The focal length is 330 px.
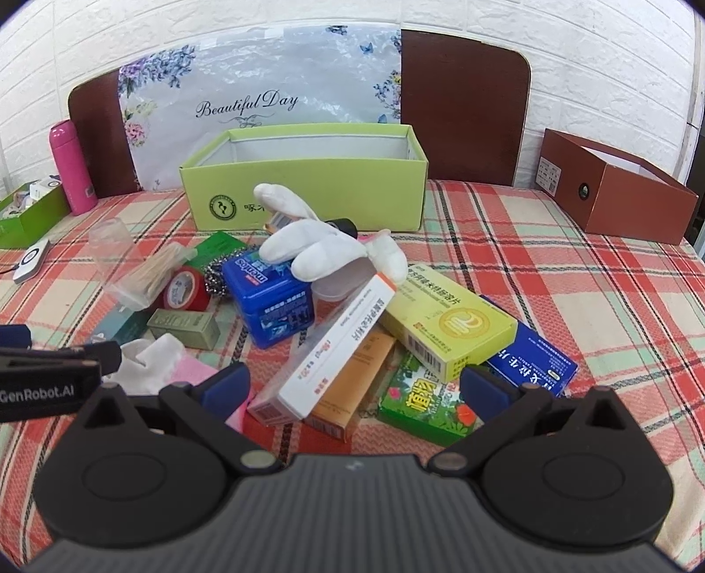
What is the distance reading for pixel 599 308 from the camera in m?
0.28

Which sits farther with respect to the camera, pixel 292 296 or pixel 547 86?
pixel 547 86

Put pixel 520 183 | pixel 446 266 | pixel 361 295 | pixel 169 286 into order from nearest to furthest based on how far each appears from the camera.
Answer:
pixel 361 295, pixel 169 286, pixel 446 266, pixel 520 183

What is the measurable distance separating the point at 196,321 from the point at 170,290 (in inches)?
2.45

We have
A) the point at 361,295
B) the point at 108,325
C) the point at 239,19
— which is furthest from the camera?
the point at 239,19

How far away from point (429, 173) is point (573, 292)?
1.009ft

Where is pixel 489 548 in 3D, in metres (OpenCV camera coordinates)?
(0.020, 0.038, 0.033)

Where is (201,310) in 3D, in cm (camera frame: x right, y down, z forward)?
(-13.6, 2.1, 26.8)

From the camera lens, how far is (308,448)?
0.19 metres

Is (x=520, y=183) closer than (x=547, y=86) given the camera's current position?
No

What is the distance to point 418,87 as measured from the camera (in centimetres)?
42.1

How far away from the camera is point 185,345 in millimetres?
243

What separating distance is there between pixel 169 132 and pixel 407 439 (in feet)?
1.87

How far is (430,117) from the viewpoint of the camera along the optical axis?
0.45 meters

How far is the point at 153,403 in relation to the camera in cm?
7.5

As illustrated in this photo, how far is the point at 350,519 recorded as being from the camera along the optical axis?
42mm

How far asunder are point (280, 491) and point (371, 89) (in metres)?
0.50

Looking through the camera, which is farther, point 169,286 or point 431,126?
point 431,126

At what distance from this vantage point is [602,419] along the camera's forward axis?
0.07m

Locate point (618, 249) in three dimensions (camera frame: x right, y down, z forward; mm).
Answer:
(388, -54, 363)

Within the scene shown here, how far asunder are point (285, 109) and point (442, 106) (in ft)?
0.79

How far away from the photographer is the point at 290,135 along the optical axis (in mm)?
443

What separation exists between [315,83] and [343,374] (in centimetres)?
41.9
